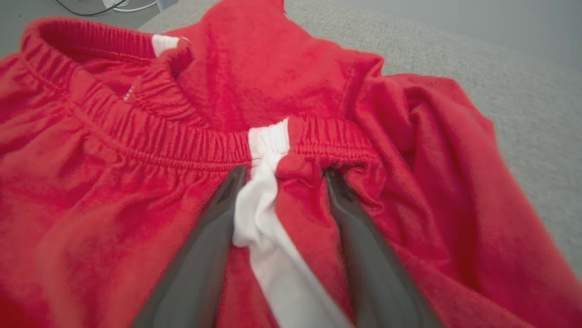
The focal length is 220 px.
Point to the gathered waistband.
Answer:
[182, 140]

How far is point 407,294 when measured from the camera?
55mm

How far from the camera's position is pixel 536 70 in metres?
0.147

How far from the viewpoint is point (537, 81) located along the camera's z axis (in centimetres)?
14.0
